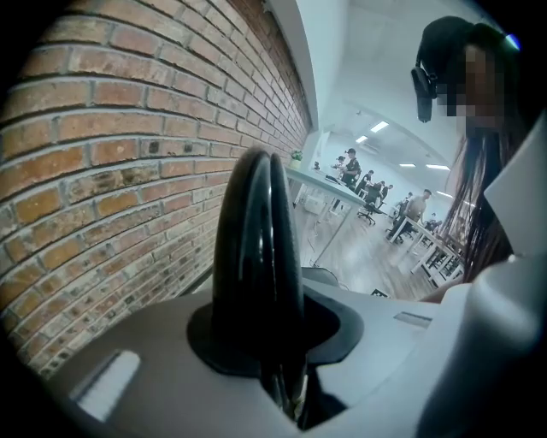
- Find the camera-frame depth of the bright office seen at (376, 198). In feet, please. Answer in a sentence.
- That's 11 feet.
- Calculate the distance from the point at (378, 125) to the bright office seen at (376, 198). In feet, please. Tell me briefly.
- Close to 8 feet.
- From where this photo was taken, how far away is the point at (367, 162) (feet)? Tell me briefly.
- About 14 feet.
